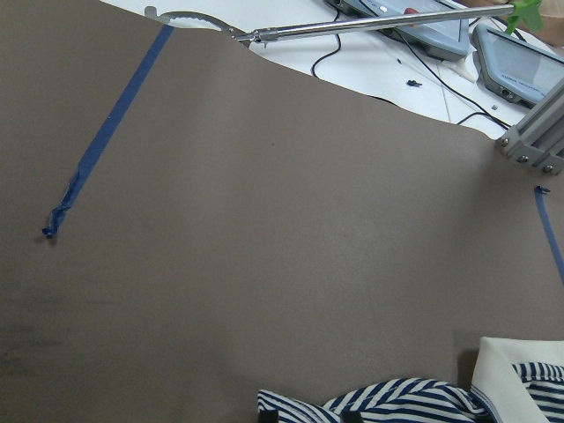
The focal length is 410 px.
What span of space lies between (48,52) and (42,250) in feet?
0.602

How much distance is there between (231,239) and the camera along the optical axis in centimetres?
27.7

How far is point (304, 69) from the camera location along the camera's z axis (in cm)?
61.7

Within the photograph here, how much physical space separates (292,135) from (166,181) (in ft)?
0.402

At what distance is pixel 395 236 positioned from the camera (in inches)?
12.77

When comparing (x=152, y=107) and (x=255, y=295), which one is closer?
(x=255, y=295)

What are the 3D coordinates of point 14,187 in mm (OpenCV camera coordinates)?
(-164, -16, 251)

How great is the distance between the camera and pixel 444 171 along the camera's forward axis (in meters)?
0.395

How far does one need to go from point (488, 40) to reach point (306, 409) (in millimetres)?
867

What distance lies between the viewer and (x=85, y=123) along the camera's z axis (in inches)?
11.66

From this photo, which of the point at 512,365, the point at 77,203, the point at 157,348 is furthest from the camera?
the point at 512,365

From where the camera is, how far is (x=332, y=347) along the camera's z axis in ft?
0.831

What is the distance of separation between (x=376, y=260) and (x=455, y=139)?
20.3 centimetres

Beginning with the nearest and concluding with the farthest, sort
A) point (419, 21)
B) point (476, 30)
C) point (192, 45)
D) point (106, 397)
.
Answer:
1. point (106, 397)
2. point (192, 45)
3. point (419, 21)
4. point (476, 30)

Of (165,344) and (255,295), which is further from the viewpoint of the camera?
(255,295)

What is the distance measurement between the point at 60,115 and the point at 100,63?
0.069 metres

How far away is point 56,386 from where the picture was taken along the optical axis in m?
0.197

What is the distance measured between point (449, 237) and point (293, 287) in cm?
15.5

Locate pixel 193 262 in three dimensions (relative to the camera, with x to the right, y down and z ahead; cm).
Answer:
(-5.6, 3.0, 25.8)

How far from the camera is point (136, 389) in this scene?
207 mm

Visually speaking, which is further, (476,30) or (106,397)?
(476,30)

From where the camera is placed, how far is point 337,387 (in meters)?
0.240

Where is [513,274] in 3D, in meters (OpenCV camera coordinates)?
(0.192, 0.050, 0.340)
